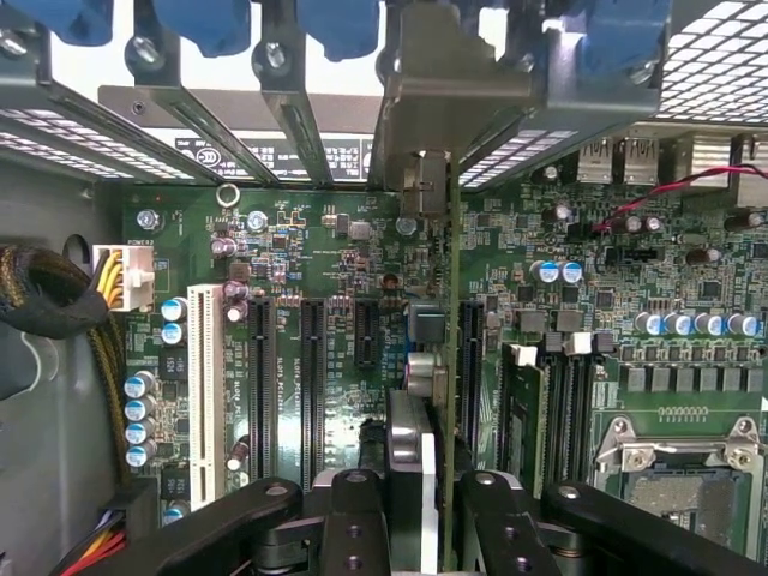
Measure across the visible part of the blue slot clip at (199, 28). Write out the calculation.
True span ≈ 1.1 cm
Opposite edges: (169, 28), (250, 28)
Apparent span = 250 - 169 = 81 px
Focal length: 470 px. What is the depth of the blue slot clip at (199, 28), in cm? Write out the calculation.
Distance from the camera = focal length × true span / apparent span = 470 × 1.1 / 81 = 6.4 cm
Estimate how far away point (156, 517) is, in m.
0.183
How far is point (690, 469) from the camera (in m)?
0.199
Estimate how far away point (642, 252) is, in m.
0.184
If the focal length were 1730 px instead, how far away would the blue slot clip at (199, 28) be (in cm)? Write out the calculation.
Distance from the camera = focal length × true span / apparent span = 1730 × 1.1 / 81 = 23.5 cm
